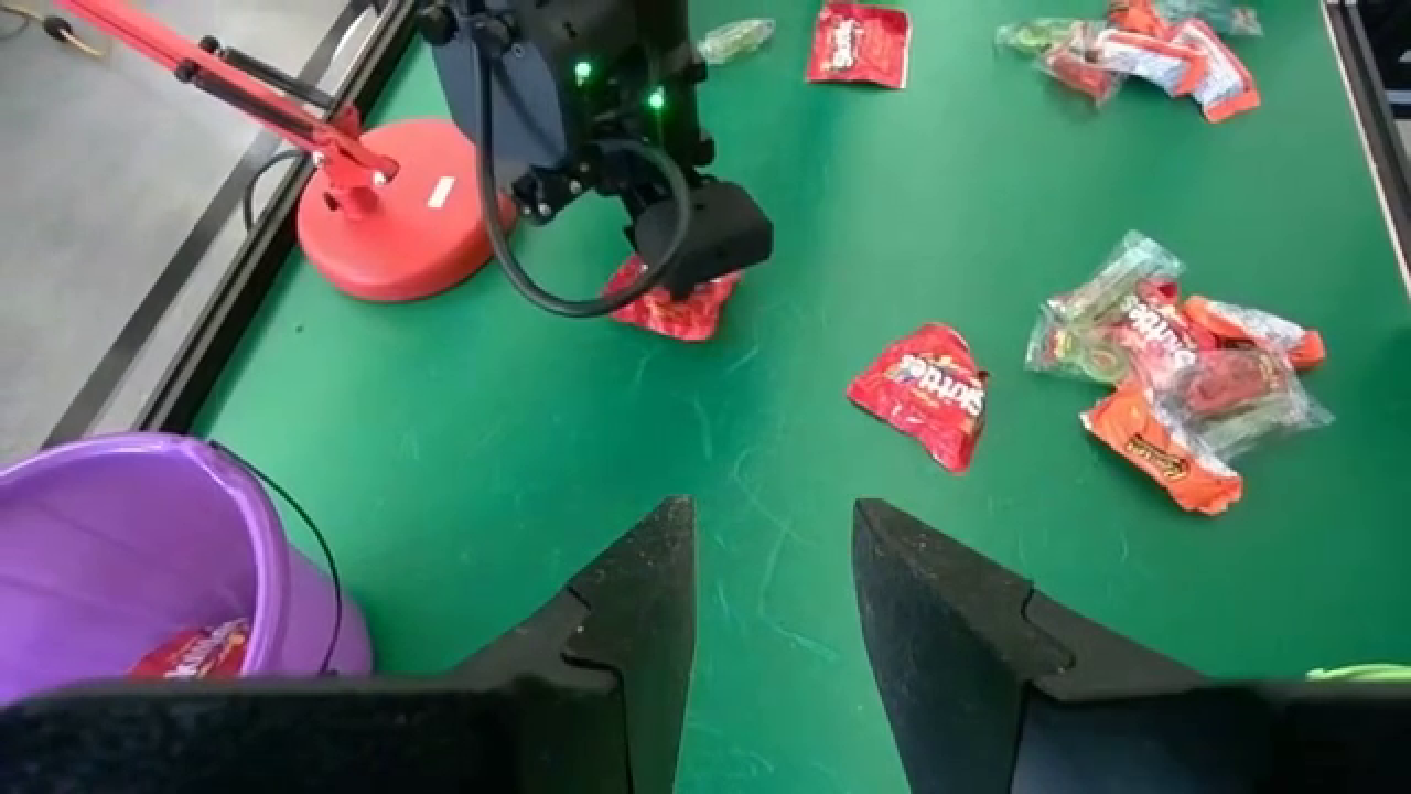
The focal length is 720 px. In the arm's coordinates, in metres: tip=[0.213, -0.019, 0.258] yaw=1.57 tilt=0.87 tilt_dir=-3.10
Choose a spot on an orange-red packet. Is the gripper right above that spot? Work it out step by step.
Orange-red packet: pixel (1125, 420)
Where the gripper would land: (760, 718)
Error right in the picture: about 0.197 m
Error up in the picture: about 0.140 m
Picture right, in the arm's axes = (cos(yaw), sin(yaw)) = (cos(1.57), sin(1.57)) = (0.001, 1.000)
Picture up, in the arm's axes = (-sin(yaw), cos(yaw)) = (-1.000, 0.001)
Move = error right * picture right + error up * picture up = 0.197 * (0.001, 1.000) + 0.140 * (-1.000, 0.001) = (-0.140, 0.197) m
Goal = tip + move = (0.213, -0.019) + (-0.140, 0.197) = (0.073, 0.178) m
Length of the move = sqrt((-0.140)^2 + 0.197^2) = 0.242 m
Lined up (within 0.02 m)? 0.242 >= 0.02, so no
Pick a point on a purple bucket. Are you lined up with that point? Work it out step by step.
Purple bucket: pixel (148, 554)
Where the gripper would land: (760, 718)
Error right in the picture: about -0.279 m
Error up in the picture: about 0.062 m
Picture right, in the arm's axes = (cos(yaw), sin(yaw)) = (cos(1.57), sin(1.57)) = (0.001, 1.000)
Picture up, in the arm's axes = (-sin(yaw), cos(yaw)) = (-1.000, 0.001)
Move = error right * picture right + error up * picture up = -0.279 * (0.001, 1.000) + 0.062 * (-1.000, 0.001) = (-0.062, -0.279) m
Goal = tip + move = (0.213, -0.019) + (-0.062, -0.279) = (0.151, -0.298) m
Length of the move = sqrt((-0.062)^2 + (-0.279)^2) = 0.286 m
Lined up (within 0.02 m)? 0.286 >= 0.02, so no
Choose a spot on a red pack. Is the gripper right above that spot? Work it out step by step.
Red pack: pixel (918, 389)
Where the gripper would land: (760, 718)
Error right in the picture: about 0.094 m
Error up in the picture: about 0.167 m
Picture right, in the arm's axes = (cos(yaw), sin(yaw)) = (cos(1.57), sin(1.57)) = (0.001, 1.000)
Picture up, in the arm's axes = (-sin(yaw), cos(yaw)) = (-1.000, 0.001)
Move = error right * picture right + error up * picture up = 0.094 * (0.001, 1.000) + 0.167 * (-1.000, 0.001) = (-0.167, 0.094) m
Goal = tip + move = (0.213, -0.019) + (-0.167, 0.094) = (0.046, 0.075) m
Length of the move = sqrt((-0.167)^2 + 0.094^2) = 0.192 m
Lined up (within 0.02 m)? 0.192 >= 0.02, so no
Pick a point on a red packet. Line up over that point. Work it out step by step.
Red packet: pixel (684, 320)
Where the gripper would land: (760, 718)
Error right in the picture: about -0.038 m
Error up in the picture: about 0.211 m
Picture right, in the arm's axes = (cos(yaw), sin(yaw)) = (cos(1.57), sin(1.57)) = (0.001, 1.000)
Picture up, in the arm's axes = (-sin(yaw), cos(yaw)) = (-1.000, 0.001)
Move = error right * picture right + error up * picture up = -0.038 * (0.001, 1.000) + 0.211 * (-1.000, 0.001) = (-0.211, -0.038) m
Goal = tip + move = (0.213, -0.019) + (-0.211, -0.038) = (0.002, -0.057) m
Length of the move = sqrt((-0.211)^2 + (-0.038)^2) = 0.214 m
Already lined up (within 0.02 m)? 0.214 >= 0.02, so no
